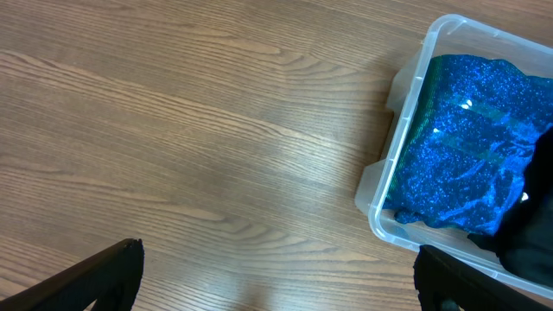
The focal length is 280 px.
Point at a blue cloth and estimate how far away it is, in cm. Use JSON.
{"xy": [482, 117], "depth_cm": 32.5}
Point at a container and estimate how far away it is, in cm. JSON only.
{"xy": [458, 35], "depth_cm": 33.6}
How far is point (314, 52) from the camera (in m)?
0.461
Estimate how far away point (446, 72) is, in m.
0.326
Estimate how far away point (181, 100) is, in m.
0.454
